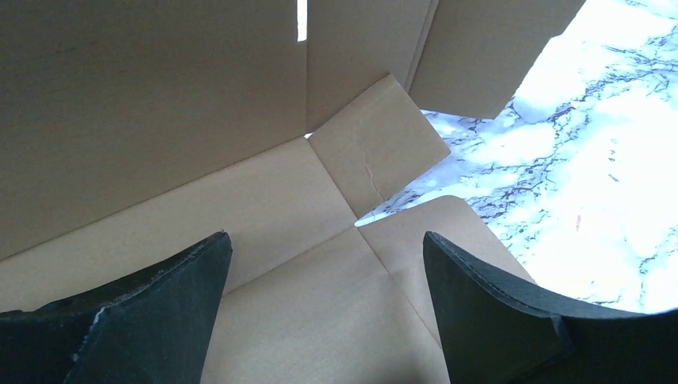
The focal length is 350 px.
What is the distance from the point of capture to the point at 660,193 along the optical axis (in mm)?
216

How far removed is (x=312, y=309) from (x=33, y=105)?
0.118 metres

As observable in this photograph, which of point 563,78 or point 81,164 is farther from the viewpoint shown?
point 563,78

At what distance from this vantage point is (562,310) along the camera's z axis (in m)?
0.067

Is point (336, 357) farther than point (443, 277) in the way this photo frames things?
Yes

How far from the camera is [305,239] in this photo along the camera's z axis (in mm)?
167

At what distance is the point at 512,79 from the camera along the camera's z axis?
19.5 centimetres

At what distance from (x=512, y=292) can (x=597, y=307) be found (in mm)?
17

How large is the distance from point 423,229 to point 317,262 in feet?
0.186

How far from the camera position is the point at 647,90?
0.891 feet

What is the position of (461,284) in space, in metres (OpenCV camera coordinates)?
(0.036, 0.026, 0.103)

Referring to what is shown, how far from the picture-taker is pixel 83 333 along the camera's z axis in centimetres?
6.4

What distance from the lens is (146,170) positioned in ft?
0.473

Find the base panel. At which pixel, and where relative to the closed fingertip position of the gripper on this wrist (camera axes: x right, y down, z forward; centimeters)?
(320, 320), offset (-0.2, 3.5, 0.0)

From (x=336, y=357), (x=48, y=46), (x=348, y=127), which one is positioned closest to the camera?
(x=48, y=46)

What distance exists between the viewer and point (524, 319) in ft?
0.223

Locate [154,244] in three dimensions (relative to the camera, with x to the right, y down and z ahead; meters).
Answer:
(-0.084, 0.022, 0.154)

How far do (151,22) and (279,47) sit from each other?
0.150ft
